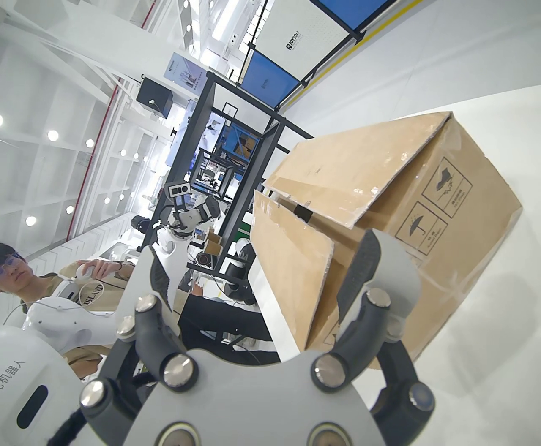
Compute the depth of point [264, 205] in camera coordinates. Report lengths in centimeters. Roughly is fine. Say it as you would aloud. thirty-five centimetres
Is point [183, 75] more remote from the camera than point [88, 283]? yep
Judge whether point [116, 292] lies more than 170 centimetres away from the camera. nope
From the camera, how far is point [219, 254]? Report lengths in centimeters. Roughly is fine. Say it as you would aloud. ninety-six centimetres
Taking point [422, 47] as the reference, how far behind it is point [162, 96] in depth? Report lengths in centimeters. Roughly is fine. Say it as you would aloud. two hundred two centimetres
